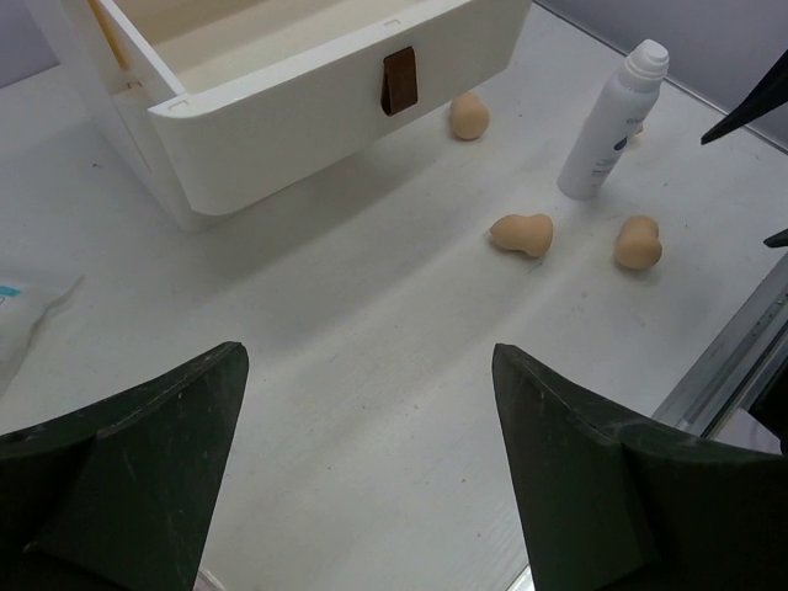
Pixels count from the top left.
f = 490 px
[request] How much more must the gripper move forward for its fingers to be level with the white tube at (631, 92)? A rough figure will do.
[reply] Approximately 30 cm
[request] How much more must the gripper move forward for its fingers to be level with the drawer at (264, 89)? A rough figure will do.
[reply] Approximately 14 cm
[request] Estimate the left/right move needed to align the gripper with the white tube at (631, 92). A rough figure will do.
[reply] 20 cm to the right
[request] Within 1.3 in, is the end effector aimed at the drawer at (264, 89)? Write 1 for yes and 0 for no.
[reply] 0
